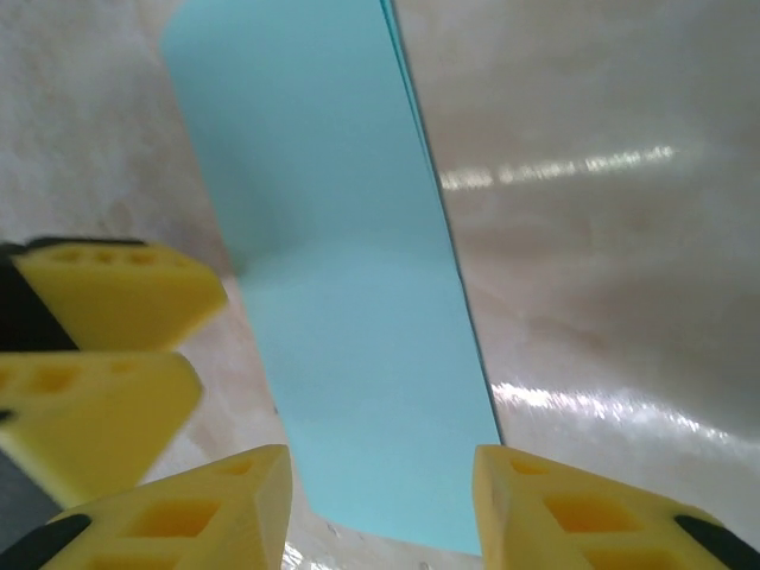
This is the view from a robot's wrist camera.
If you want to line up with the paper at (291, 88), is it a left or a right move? left
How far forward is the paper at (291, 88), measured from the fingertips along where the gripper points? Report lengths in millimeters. 84
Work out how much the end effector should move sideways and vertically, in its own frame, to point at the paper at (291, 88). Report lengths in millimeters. left by 27, up by 66
